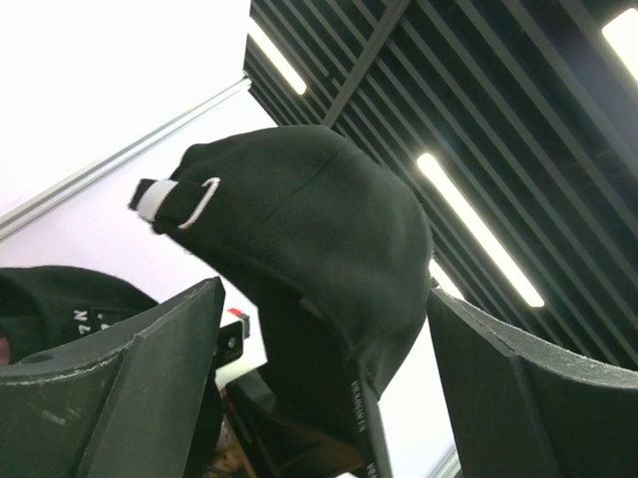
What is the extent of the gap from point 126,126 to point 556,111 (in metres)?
1.569

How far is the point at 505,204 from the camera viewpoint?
2117 millimetres

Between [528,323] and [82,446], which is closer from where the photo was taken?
[82,446]

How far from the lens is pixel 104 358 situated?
0.073 meters

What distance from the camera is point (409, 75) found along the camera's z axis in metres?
2.061

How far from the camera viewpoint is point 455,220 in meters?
2.526

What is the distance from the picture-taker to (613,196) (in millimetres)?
1578

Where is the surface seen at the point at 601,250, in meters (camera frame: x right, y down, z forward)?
(1.334, 0.038, 1.856)

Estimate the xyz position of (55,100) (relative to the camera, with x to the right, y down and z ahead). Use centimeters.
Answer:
(-40.1, -21.2, 57.2)

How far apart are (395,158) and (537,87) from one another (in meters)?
1.119

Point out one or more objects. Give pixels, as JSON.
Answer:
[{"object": "black hat", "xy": [299, 229]}]

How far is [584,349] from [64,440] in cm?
280.6

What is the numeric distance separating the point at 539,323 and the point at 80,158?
2628mm

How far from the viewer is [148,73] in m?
0.675

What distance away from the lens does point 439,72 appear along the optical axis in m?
1.819

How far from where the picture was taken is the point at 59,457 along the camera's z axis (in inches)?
2.51

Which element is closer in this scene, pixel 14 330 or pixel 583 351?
pixel 14 330

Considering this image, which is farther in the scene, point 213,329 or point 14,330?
point 14,330
